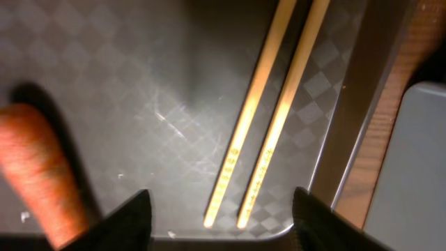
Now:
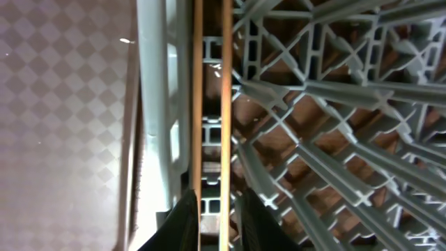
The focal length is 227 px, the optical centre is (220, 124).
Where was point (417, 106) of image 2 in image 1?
out of view
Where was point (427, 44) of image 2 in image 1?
out of view
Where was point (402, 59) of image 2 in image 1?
out of view
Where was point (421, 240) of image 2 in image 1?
out of view
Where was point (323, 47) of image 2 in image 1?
out of view
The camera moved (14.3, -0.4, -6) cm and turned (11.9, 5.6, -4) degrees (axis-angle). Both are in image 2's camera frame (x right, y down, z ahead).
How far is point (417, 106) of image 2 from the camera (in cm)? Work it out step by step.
In image 1: out of view, so can't triangulate
Depth by eye ≈ 19.5 cm
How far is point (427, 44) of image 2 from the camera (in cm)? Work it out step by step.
In image 1: out of view, so can't triangulate
Depth by eye ≈ 17.3 cm
